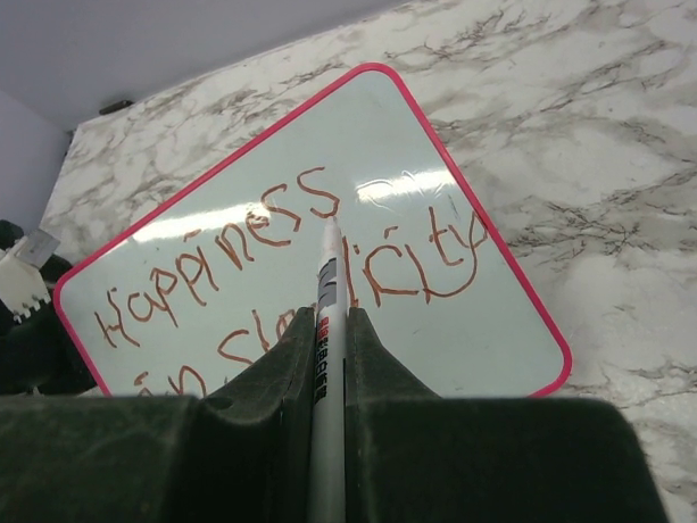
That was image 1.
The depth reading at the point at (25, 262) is 404 millimeters.
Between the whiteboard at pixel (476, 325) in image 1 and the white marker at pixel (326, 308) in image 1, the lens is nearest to the white marker.
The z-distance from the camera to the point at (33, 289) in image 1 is 404 millimeters.
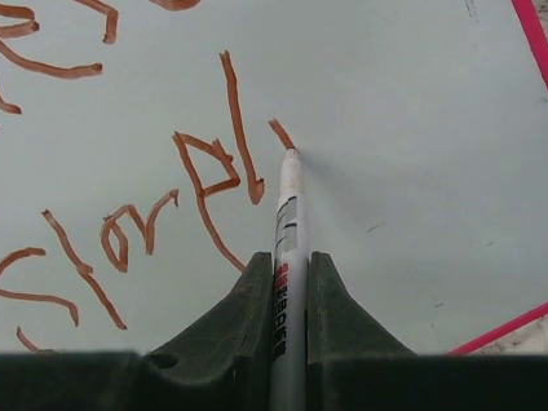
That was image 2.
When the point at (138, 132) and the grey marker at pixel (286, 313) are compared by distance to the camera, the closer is the grey marker at pixel (286, 313).
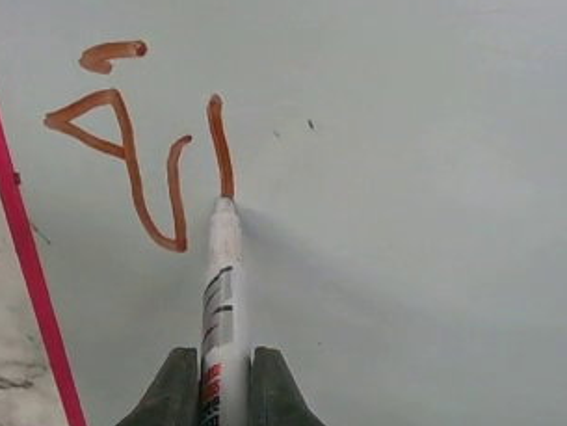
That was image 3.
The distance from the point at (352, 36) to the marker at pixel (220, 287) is 65 millimeters.
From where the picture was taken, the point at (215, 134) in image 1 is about 668 millimeters away.
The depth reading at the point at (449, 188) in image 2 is 199 millimeters.
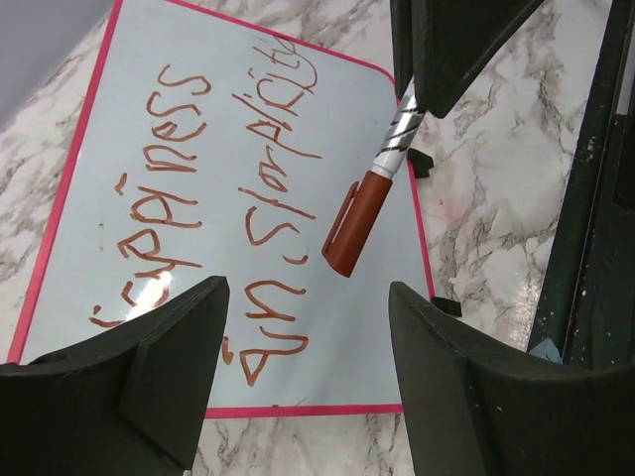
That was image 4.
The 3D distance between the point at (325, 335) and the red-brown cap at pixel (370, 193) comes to 151 millimeters.
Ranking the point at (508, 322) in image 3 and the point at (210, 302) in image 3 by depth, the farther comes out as the point at (508, 322) in image 3.
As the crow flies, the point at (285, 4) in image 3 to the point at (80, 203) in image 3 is 77 millimeters.
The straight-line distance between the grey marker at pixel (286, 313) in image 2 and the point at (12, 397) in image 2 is 77 millimeters.
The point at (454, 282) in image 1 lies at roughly 329 millimeters from the camera.
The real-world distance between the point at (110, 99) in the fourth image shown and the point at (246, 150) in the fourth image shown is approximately 104 millimeters.
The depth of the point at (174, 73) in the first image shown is 765 millimeters.
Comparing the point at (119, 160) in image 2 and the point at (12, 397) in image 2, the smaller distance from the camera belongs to the point at (12, 397) in image 2.
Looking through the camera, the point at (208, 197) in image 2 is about 200 millimeters away.
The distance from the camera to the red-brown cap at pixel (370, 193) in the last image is 145 millimeters.
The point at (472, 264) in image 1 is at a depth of 326 millimeters.
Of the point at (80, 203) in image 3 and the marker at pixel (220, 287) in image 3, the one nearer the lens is the marker at pixel (220, 287) in image 3.
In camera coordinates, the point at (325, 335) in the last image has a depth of 271 millimeters.
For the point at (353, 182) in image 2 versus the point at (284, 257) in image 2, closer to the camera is the point at (284, 257) in image 2.
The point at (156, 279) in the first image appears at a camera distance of 371 millimeters.
